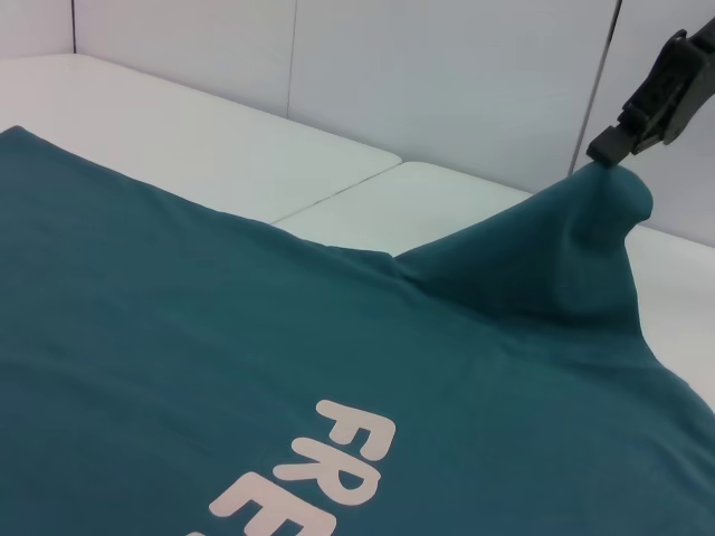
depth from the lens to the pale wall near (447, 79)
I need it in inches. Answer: ~31.9 in
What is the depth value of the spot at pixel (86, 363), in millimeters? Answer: ~391 mm
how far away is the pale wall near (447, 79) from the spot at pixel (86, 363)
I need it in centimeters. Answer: ~56.9 cm
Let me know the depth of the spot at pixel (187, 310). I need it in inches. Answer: ~18.0 in
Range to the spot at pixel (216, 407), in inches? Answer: ~14.7 in
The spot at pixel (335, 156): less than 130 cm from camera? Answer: Yes
